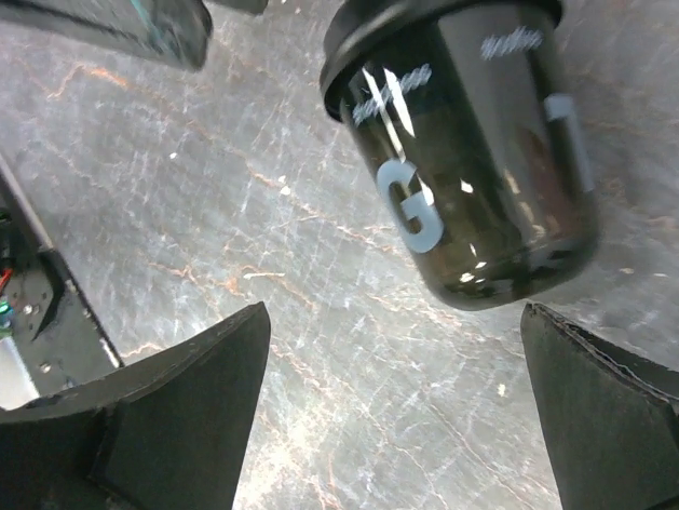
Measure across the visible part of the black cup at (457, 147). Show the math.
Real size ≈ 6.7 cm
Endpoints: (369, 164), (578, 125)
Size in the image = sqrt((578 - 369)^2 + (164 - 125)^2) = 213 px
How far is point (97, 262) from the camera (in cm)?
37.9
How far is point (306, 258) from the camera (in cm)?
26.8
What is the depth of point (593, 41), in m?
0.19
